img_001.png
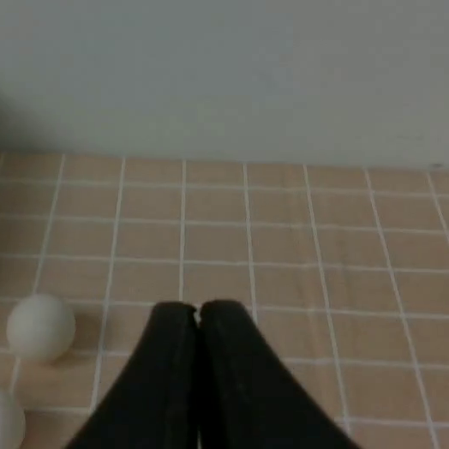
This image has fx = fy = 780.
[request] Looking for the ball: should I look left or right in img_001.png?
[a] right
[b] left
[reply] b
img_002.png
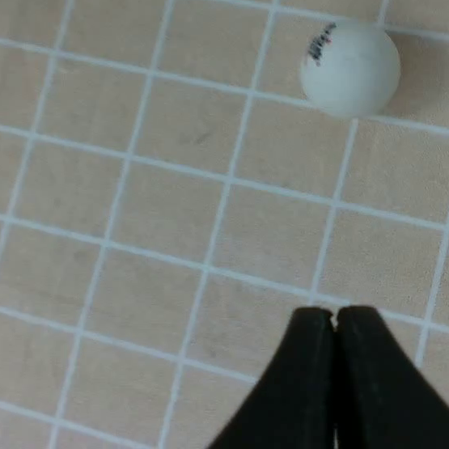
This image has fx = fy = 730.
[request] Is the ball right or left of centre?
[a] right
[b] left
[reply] a
